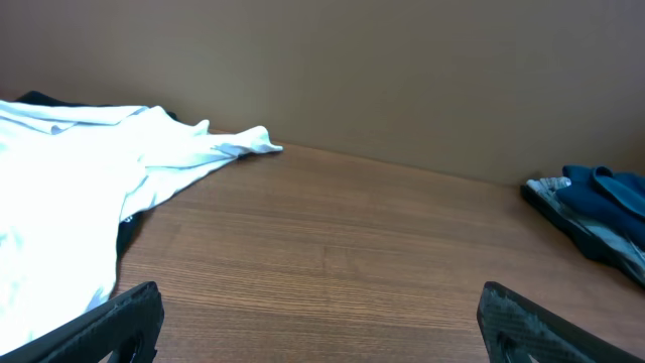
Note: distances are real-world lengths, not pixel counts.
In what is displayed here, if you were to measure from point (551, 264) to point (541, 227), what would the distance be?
0.120 m

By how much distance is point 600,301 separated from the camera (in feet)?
1.430

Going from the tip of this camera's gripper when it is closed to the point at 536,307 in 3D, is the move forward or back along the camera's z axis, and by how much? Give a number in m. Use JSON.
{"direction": "back", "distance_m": 0.020}

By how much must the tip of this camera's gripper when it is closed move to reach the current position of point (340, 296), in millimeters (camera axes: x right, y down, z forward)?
(18, 82, 233)

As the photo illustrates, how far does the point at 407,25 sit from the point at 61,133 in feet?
1.738

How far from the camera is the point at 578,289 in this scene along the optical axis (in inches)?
17.58

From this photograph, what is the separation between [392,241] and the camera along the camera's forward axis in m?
0.434

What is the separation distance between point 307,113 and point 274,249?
30.8 cm

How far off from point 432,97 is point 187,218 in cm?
46.0

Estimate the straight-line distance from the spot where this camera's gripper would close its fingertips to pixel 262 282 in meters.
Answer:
0.240

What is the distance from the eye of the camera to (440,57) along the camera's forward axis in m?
0.553

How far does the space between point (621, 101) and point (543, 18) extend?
25.8cm

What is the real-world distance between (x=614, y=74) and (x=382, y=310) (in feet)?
2.049

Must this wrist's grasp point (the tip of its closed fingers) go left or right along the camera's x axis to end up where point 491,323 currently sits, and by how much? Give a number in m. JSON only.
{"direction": "right", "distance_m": 0.047}

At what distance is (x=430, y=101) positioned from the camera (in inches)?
23.48

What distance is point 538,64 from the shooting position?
567 millimetres

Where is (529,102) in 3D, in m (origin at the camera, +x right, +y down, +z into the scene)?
(0.388, -0.150, 0.608)

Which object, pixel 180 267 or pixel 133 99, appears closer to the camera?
pixel 180 267

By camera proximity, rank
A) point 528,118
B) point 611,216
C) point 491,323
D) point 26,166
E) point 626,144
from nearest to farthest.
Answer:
point 491,323 → point 26,166 → point 611,216 → point 528,118 → point 626,144

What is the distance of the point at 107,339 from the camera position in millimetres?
72

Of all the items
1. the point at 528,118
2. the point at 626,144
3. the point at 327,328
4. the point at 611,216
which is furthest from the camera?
the point at 626,144

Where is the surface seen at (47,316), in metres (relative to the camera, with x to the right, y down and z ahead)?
(-0.192, 0.093, 0.226)

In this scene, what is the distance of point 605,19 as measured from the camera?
0.529 meters

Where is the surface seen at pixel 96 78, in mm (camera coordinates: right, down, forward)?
(-375, -172, 536)

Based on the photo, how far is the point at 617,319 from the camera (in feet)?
1.353

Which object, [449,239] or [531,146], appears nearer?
[449,239]

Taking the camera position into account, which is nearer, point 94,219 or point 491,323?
point 491,323
